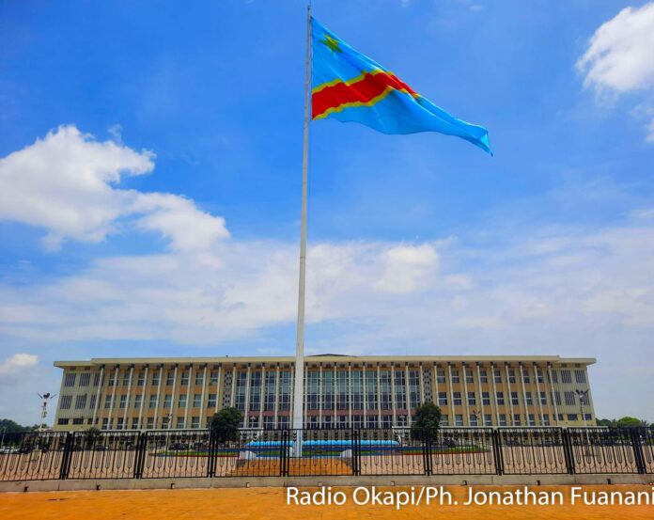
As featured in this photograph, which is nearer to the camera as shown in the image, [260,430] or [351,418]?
[260,430]

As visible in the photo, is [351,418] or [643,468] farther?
[351,418]

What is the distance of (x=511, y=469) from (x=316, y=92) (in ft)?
47.9

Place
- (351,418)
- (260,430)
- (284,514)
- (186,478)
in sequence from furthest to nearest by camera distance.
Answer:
1. (351,418)
2. (260,430)
3. (186,478)
4. (284,514)

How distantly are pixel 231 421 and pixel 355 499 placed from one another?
39250 mm

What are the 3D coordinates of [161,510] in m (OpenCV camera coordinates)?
(-3.07, 4.63, 8.00)

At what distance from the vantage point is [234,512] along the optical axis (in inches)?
307

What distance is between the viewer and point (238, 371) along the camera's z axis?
6200 centimetres

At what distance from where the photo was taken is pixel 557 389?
60906 millimetres

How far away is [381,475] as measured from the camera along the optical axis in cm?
1060

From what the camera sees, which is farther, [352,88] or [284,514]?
[352,88]

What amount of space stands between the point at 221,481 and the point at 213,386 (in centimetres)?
5374

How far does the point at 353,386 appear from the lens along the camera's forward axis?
201 feet

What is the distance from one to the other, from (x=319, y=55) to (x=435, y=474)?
14582 mm

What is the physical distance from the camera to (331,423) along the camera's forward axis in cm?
5906

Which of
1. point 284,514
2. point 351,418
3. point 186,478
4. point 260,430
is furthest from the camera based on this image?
point 351,418

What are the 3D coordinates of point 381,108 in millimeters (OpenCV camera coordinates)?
(1856, -5107, 14578)

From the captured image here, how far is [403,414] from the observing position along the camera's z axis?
196ft

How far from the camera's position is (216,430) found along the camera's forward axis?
12328 mm

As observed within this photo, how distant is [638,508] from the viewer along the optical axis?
826 centimetres

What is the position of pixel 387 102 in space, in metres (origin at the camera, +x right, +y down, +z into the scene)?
(2.03, -5.30, 14.49)

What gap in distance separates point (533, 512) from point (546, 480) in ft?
10.6

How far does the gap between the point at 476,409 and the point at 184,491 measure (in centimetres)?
5722
